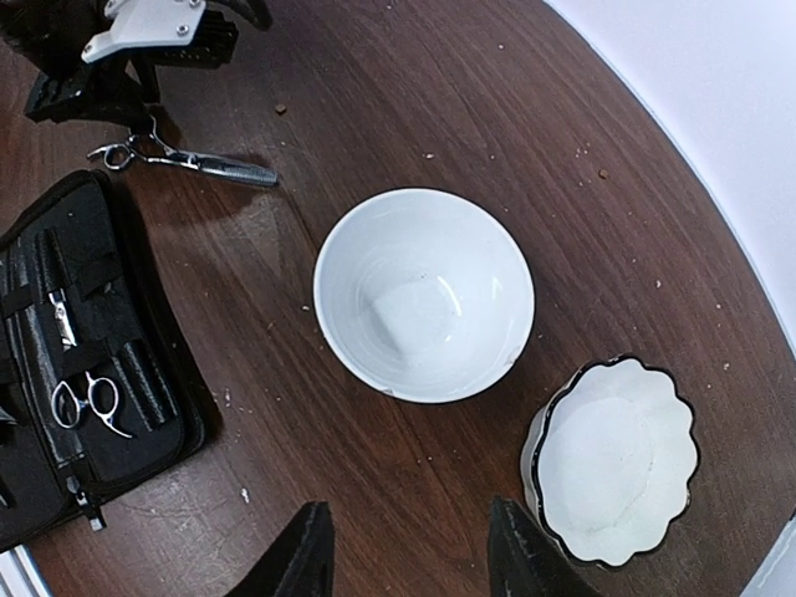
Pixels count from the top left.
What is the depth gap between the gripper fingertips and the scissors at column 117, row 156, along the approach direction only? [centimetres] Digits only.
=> 22.7
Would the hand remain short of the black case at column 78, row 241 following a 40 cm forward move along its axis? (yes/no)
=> No
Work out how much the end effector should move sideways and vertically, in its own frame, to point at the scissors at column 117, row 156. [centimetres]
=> left: 23.0 / up: 8.1
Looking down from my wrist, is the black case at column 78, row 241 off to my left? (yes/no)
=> Yes
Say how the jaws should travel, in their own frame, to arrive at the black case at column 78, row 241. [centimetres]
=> left: 23.2 / up: 2.8 / forward: 16.8
